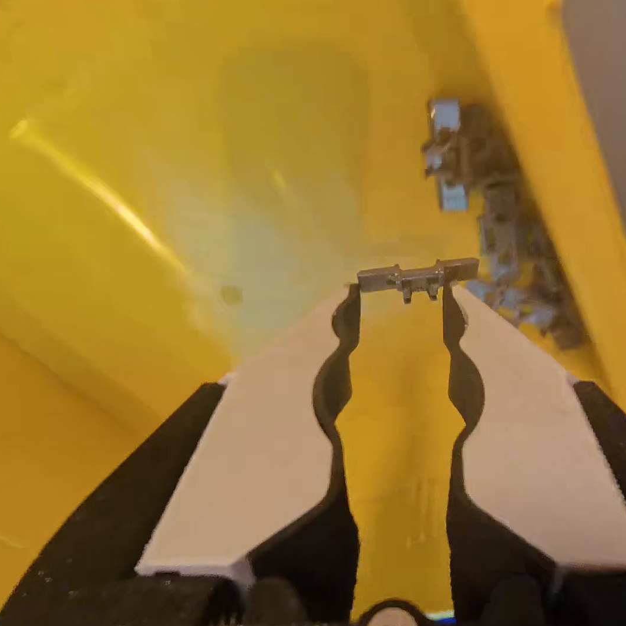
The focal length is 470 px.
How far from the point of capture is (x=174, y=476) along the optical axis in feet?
0.263

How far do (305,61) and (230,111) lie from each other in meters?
0.033

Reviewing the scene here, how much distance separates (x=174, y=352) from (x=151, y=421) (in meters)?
0.063

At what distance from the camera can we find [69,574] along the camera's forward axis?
6.8 centimetres

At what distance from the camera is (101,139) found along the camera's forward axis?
199mm

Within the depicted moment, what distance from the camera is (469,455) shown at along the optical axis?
0.074 meters

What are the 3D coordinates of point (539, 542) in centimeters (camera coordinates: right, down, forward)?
(3.2, 3.2, 5.9)

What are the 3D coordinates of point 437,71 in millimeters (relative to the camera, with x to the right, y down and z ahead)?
(42, -76, 149)

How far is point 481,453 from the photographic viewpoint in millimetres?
74

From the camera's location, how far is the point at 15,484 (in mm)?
261

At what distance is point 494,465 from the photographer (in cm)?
7.2

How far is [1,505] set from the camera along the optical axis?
0.832 feet

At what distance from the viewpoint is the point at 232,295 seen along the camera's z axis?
0.227 meters

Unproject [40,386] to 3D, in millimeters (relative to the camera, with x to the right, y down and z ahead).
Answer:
(-138, 41, 285)
